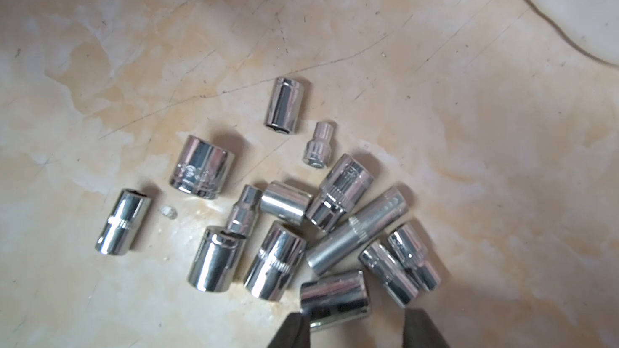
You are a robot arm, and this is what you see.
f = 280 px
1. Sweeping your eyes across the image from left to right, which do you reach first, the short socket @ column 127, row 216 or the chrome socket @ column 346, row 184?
the short socket
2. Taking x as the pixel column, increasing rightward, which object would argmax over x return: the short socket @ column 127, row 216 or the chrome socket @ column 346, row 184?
the chrome socket
